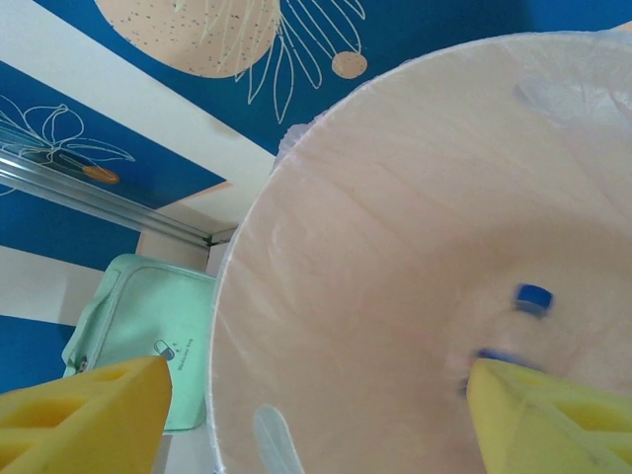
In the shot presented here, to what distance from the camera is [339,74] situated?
0.391 meters

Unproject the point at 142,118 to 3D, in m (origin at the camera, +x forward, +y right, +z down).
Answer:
(0.502, -0.223, -0.154)

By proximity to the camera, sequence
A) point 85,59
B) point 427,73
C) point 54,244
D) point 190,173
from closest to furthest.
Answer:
point 427,73, point 85,59, point 190,173, point 54,244

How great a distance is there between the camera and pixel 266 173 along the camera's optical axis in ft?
1.974

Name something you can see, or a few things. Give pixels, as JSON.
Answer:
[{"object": "blurred blue-capped bottle", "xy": [533, 296]}]

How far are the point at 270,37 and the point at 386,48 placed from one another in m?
0.108

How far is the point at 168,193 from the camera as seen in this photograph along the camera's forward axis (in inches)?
28.01

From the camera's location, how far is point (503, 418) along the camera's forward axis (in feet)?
0.257

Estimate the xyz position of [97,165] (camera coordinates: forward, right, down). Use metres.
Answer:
(0.636, -0.358, -0.118)

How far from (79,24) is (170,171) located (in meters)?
0.281

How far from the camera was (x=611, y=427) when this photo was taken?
68 mm

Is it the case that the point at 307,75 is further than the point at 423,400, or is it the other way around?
the point at 307,75

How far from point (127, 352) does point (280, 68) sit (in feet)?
1.448

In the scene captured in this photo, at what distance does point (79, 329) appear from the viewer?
0.550 metres

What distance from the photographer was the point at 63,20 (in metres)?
0.363

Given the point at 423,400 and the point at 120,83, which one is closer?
the point at 423,400

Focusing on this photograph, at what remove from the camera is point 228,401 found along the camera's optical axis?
0.231 metres

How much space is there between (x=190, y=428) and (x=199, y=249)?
391 millimetres
